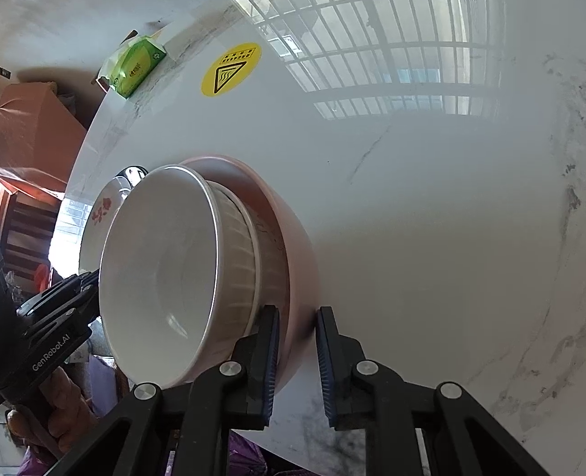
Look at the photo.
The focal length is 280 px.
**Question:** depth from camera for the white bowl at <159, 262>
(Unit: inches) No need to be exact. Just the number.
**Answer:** 7

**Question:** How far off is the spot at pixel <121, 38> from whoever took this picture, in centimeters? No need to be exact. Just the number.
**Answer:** 109

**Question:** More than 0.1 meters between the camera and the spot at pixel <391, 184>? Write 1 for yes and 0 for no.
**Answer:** 1

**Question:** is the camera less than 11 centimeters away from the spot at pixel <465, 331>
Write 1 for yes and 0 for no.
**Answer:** 0

